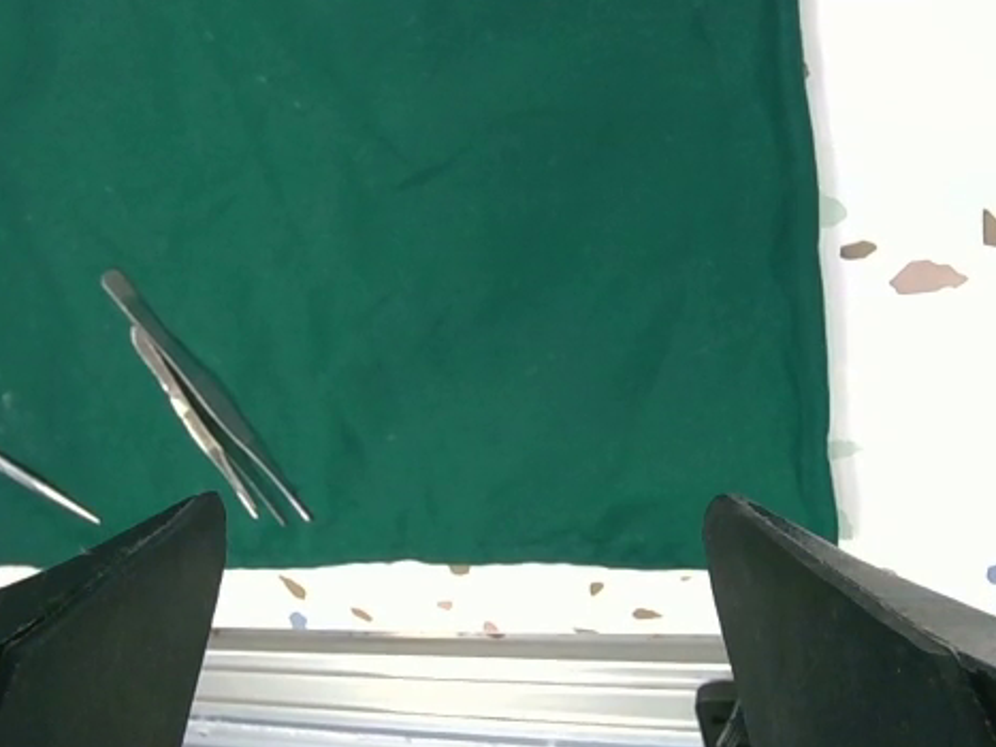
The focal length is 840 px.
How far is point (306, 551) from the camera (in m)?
0.410
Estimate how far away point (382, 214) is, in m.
0.298
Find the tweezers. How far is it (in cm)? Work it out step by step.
Pixel: (201, 400)
Endpoints: (110, 272), (282, 521)
Apparent size = √((282 − 110)² + (521 − 272)²) = 303 px
Real size ≈ 13.7 cm
Distance from the camera = focal length × real size ÷ apparent size = 840 × 13.7 ÷ 303 = 38.0 cm
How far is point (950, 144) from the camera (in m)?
0.236
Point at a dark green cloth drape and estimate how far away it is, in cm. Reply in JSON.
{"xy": [451, 163], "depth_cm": 28.0}
